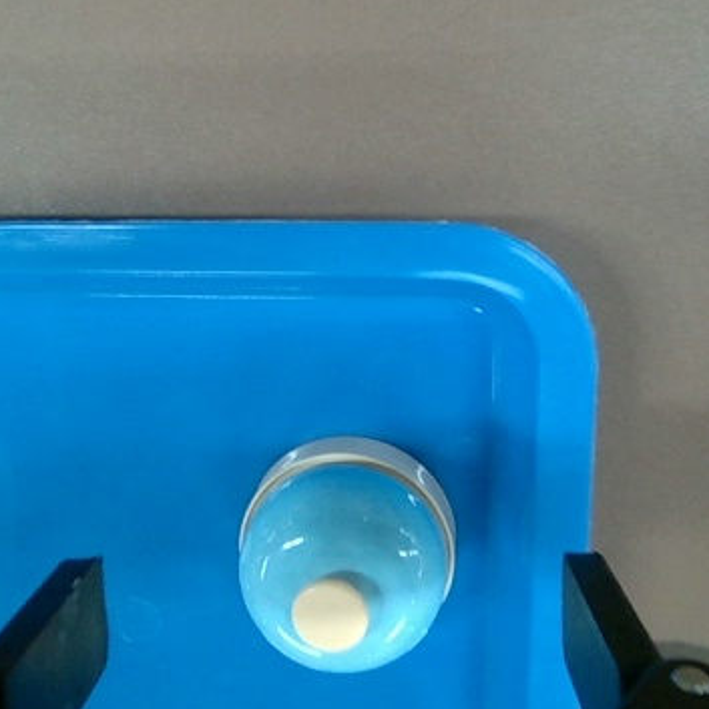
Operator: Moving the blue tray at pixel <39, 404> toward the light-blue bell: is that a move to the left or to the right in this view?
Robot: Right
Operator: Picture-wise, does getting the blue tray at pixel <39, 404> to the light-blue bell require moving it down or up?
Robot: Down
